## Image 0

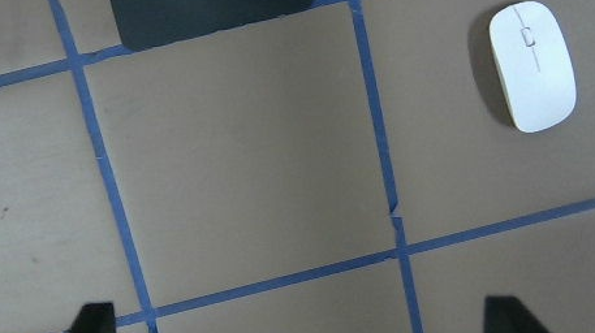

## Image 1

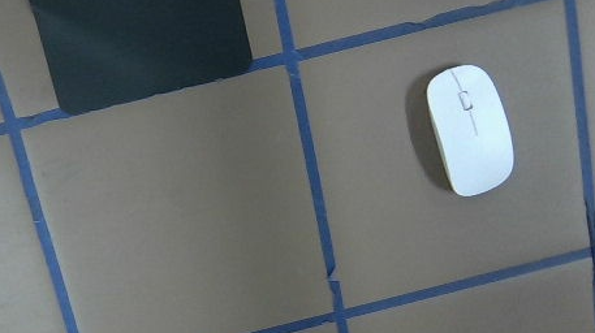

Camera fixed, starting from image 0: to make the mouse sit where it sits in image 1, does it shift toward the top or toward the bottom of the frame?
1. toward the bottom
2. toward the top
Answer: 1
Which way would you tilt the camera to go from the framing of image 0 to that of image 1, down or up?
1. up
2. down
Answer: 1
